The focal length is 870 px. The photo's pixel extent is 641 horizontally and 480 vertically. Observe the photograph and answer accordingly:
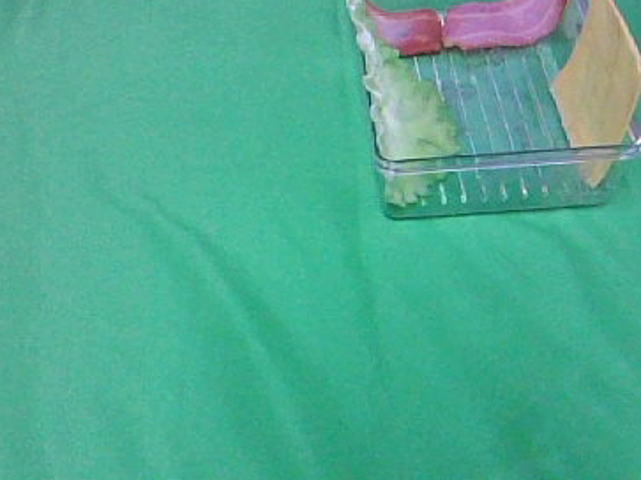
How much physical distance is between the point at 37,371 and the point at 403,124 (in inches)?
9.13

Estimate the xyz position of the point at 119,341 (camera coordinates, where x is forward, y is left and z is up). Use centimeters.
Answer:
(42.0, 9.6, -4.8)

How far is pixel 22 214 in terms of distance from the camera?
0.471 metres

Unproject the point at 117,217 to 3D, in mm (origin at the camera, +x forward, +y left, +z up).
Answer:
(467, 108, 12)

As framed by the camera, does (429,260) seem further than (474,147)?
No

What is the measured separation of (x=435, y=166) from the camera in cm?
42.4

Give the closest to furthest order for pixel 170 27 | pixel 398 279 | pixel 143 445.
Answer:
pixel 143 445 < pixel 398 279 < pixel 170 27

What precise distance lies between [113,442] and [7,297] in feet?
0.332

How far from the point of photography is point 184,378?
40.6 centimetres

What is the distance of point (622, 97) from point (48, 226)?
0.304 m

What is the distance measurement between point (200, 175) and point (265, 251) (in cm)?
6.7

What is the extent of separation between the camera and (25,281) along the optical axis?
1.455 ft

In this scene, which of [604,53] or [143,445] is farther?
[604,53]

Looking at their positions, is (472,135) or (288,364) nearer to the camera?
(288,364)

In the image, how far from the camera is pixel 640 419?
388 millimetres

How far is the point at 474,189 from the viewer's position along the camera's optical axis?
0.452 metres

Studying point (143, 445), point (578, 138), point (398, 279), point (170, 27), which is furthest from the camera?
point (170, 27)

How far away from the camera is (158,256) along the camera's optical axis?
1.479 feet

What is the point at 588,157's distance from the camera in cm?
42.6

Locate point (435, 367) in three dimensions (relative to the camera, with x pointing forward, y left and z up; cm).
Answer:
(40.7, -5.3, -5.9)

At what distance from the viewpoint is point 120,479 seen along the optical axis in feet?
1.240

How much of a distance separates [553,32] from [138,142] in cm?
26.3

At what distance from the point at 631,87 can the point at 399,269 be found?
0.144 metres
